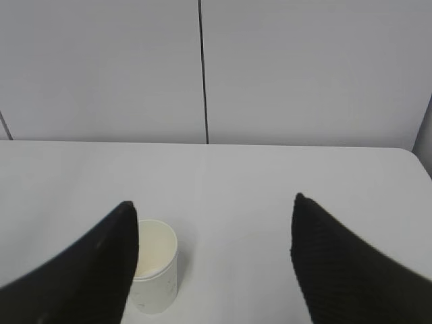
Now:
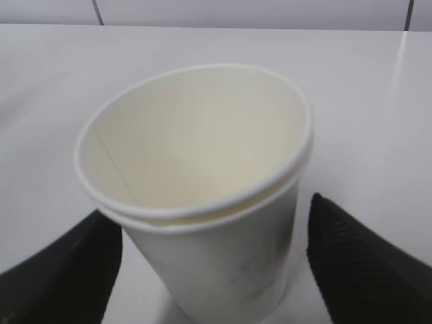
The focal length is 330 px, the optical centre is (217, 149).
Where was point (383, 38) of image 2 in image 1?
[197, 147]
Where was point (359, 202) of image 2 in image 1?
[186, 236]
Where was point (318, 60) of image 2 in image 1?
[167, 164]
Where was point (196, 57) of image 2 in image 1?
[98, 164]
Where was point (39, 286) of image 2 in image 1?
on the gripper
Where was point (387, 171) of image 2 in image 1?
[196, 221]
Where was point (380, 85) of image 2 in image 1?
[195, 178]
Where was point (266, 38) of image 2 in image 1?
[138, 148]
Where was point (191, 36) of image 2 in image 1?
[89, 146]
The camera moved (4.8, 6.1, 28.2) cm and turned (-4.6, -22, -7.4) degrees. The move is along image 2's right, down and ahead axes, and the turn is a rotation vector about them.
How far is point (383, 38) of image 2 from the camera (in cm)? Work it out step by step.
Same point in image 1: (197, 147)
Lens distortion: small
Corrected for the turn = (197, 147) rotated by (4.6, 22, 7.4) degrees = (330, 125)
Parallax in y = 125 - 38 = 87 px
Pixels from centre = 125 - 149 = -24 px
Depth = (focal length * move down - pixels from centre * move ahead) / parallax = (330 * 6.1 - (-24) * 28.2) / 87 = (2013 - (-676.8)) / 87 = 2689.8 / 87 = 30.9 cm
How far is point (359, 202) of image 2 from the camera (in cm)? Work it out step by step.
Same point in image 1: (186, 236)
Lens distortion: small
Corrected for the turn = (186, 236) rotated by (4.6, 22, 7.4) degrees = (305, 214)
Parallax in x = 305 - 359 = -54 px
Pixels from centre = 305 - 217 = 88 px
Depth = (focal length * move right - pixels from centre * move ahead) / parallax = (330 * 4.8 - 88 * 28.2) / (-54) = (1584 - 2481.6) / (-54) = -897.6 / (-54) = 16.6 cm
